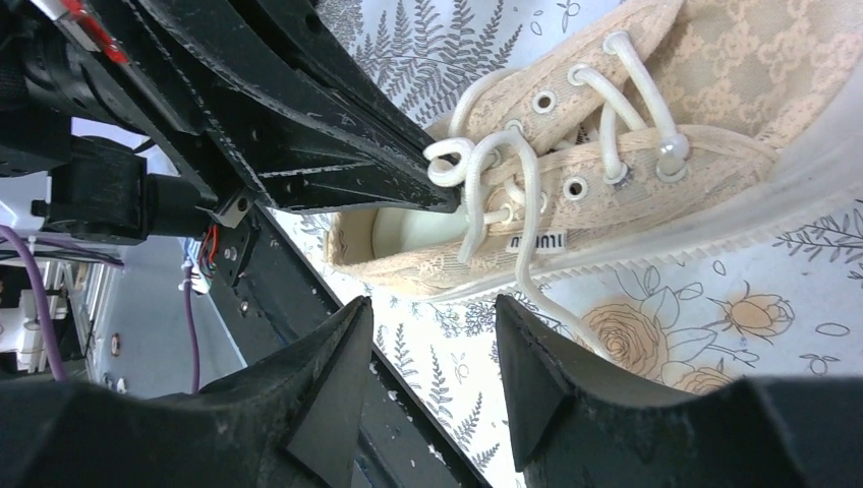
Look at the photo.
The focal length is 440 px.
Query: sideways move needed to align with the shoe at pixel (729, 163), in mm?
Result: Right 91 mm
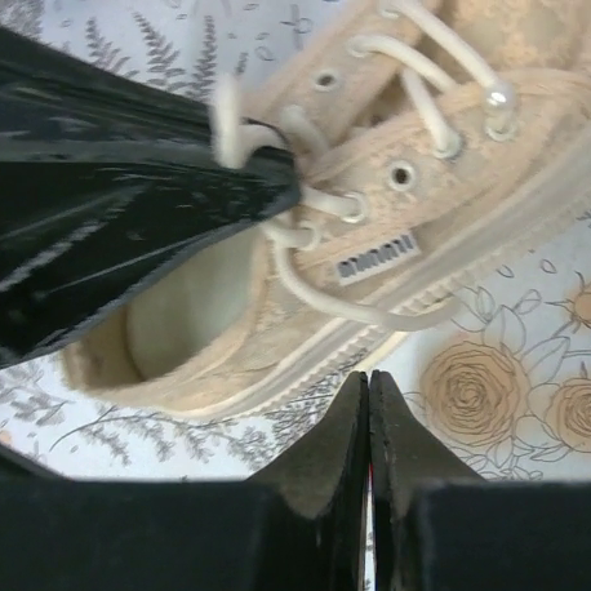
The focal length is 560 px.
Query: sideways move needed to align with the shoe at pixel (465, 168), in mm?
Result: Right 27 mm
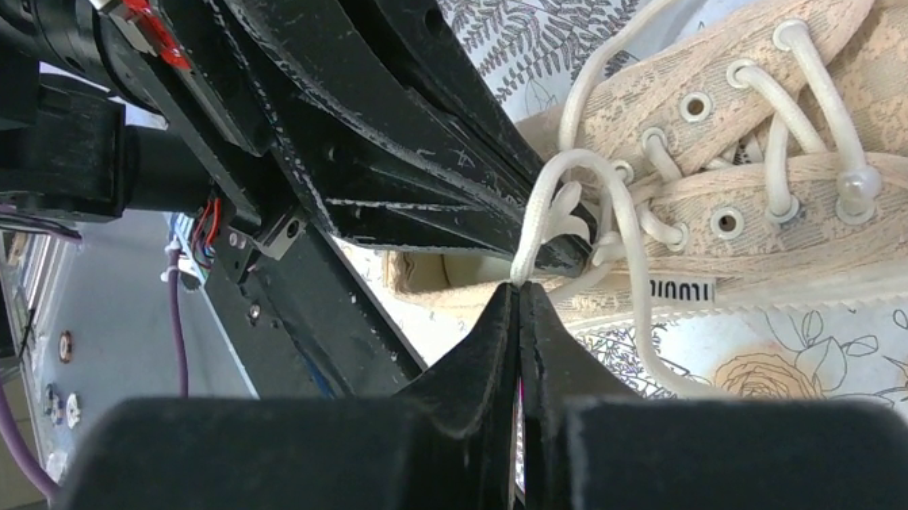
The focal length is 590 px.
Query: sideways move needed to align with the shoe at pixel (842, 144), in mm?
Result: Right 80 mm
